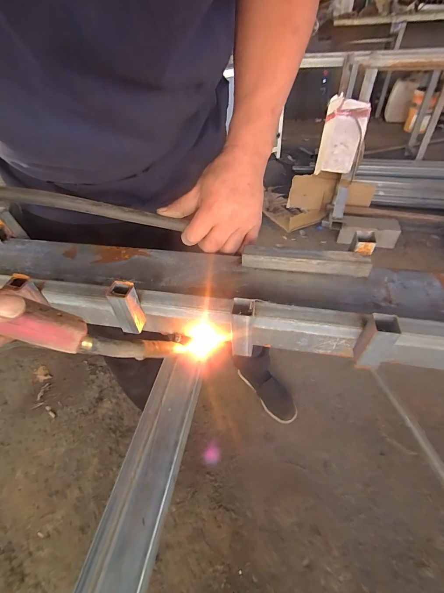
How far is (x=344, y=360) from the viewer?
3.489 ft

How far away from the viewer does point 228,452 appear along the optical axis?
34.88 inches

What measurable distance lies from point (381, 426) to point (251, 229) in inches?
35.24

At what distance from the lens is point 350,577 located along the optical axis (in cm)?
67.6

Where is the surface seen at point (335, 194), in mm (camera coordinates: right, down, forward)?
(668, -598, 1666)

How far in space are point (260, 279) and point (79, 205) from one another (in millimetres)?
232

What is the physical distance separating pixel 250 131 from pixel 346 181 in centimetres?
138.6

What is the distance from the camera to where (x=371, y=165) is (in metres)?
2.243

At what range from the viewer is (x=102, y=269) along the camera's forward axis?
0.350 meters

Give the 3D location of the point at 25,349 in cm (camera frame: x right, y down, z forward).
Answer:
(-87.1, 23.3, 125.0)

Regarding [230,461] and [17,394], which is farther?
[17,394]

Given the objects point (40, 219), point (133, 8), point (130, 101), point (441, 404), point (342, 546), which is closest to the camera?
point (133, 8)

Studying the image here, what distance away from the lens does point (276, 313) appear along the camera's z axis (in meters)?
0.280

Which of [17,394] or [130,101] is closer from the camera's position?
[130,101]

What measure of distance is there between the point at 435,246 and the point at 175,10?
179.3cm

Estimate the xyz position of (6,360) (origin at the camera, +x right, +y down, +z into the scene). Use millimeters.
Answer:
(-912, 270, 1196)

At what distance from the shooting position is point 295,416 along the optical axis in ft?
3.049

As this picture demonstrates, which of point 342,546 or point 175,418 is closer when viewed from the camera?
point 175,418

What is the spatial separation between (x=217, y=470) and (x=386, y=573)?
0.465m

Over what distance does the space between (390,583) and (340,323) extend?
2.649ft

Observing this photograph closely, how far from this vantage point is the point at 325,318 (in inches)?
10.72

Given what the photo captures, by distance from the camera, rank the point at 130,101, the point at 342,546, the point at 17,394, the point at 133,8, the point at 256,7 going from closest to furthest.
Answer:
the point at 133,8 → the point at 130,101 → the point at 256,7 → the point at 342,546 → the point at 17,394

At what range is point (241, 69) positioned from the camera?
324mm
